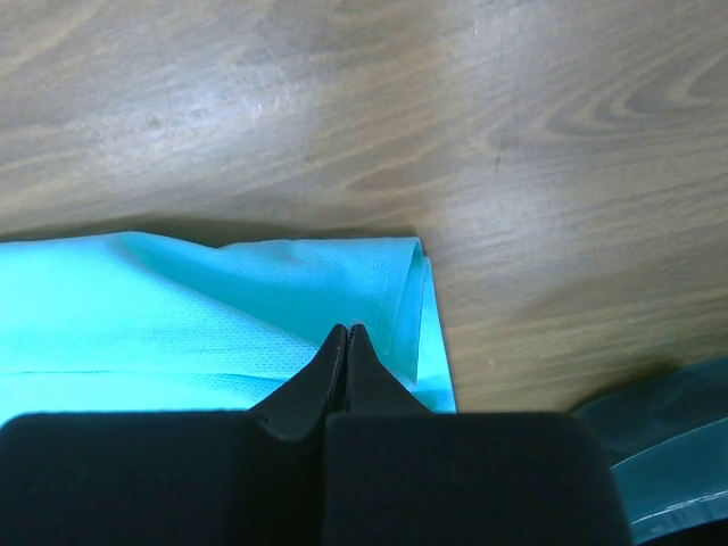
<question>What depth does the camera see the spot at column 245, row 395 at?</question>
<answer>19.4 centimeters</answer>
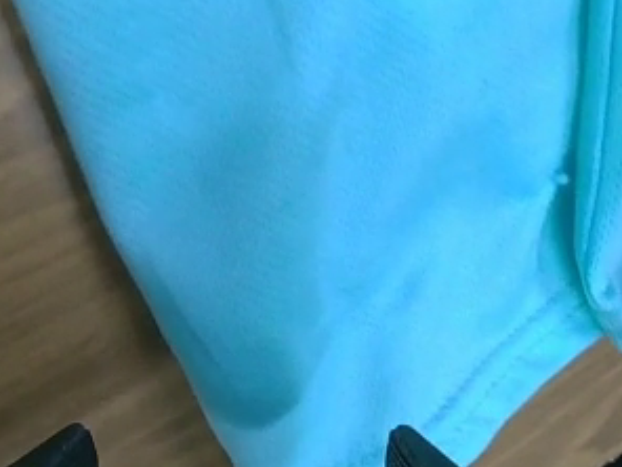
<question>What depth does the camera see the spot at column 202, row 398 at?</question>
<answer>16.8 centimeters</answer>
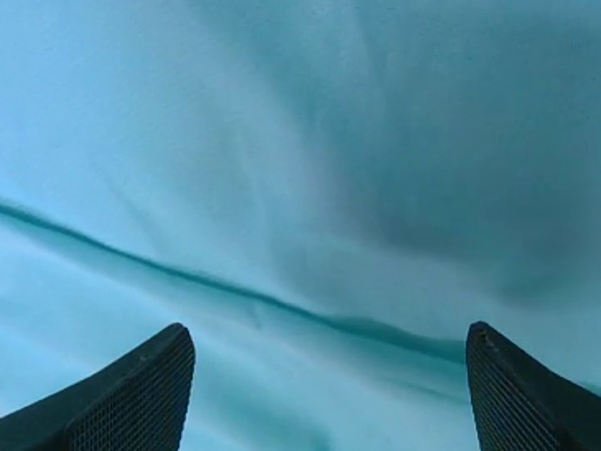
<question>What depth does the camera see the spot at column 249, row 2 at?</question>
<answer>14.3 centimeters</answer>
